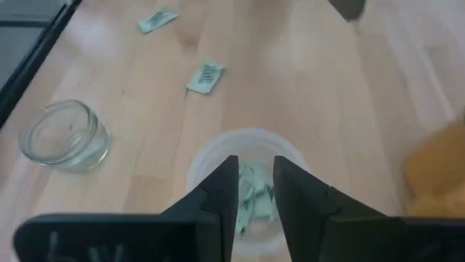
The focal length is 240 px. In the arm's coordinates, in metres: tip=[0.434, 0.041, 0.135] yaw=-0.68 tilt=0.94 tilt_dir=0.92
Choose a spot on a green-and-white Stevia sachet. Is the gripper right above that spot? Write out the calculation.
Green-and-white Stevia sachet: at (205, 76)
Spot straight below the gripper: (248, 227)
Error right in the image ≈ -0.051 m
Error up in the image ≈ 0.192 m
Image right, in the arm's axes = (cos(yaw), sin(yaw)) = (cos(-0.68), sin(-0.68)) = (0.778, -0.629)
Image up, in the arm's axes = (-sin(yaw), cos(yaw)) = (0.629, 0.778)
Move = error right × image right + error up × image up = -0.051 × (0.778, -0.629) + 0.192 × (0.629, 0.778) = (0.081, 0.181) m
Target = tip + move = (0.434, 0.041) + (0.081, 0.181) = (0.515, 0.222) m
Distance to move = √(0.081² + 0.181²) = 0.198 m
Lined up (within 0.02 m)? 0.198 ≥ 0.02, so no
